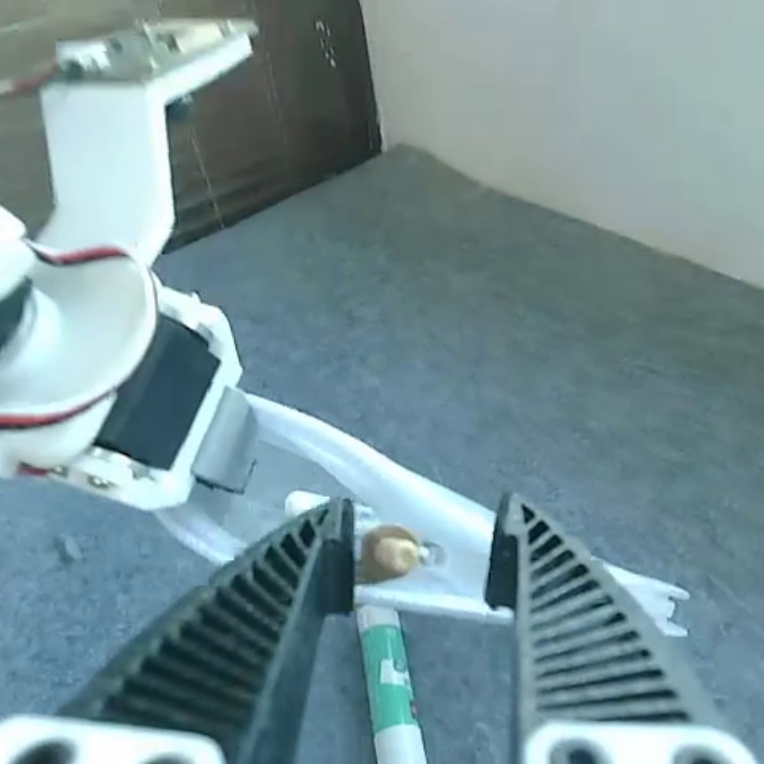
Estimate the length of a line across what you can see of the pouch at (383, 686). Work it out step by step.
Real size ≈ 2.0 cm
Edge pixels: (366, 689), (411, 682)
Apparent size = √((411 − 366)² + (689 − 682)²) = 46 px
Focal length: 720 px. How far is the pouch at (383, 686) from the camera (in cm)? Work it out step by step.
Distance = focal length × real size ÷ apparent size = 720 × 2.0 ÷ 46 = 31.3 cm
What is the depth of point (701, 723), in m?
0.076
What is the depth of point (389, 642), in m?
0.327
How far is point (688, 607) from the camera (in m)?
0.335
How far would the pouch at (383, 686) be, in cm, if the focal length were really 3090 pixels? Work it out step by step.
Distance = focal length × real size ÷ apparent size = 3090 × 2.0 ÷ 46 = 134.3 cm
